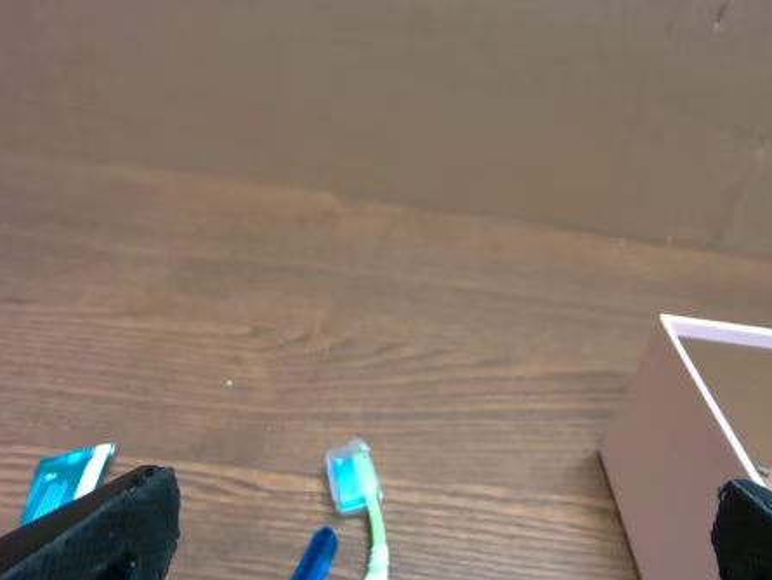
Input: If a scanner bar swept this photo starting at its right side, which would it pass over later, the green packet at (70, 473) or the toothbrush at (351, 471)?
Output: The green packet
Input: If the wrist camera were aimed at the green packet at (70, 473), which way should it pan to aim at the toothbrush at (351, 471), right or left?
Output: Right
